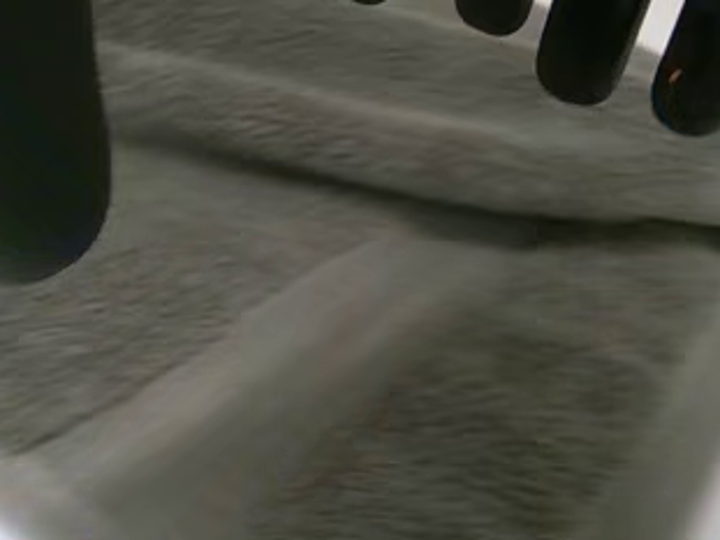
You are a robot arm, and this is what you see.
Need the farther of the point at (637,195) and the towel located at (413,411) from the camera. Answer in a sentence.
It's the point at (637,195).
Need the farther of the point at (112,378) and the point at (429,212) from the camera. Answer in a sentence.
It's the point at (429,212).
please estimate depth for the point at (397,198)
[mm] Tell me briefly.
Somewhere near 280 mm.
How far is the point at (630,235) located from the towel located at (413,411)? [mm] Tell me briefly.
roughly 107 mm
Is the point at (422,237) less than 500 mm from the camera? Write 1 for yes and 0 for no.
1
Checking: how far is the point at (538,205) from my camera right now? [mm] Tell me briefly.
Somewhere near 283 mm.
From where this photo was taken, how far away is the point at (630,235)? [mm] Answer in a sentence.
It's roughly 284 mm from the lens.
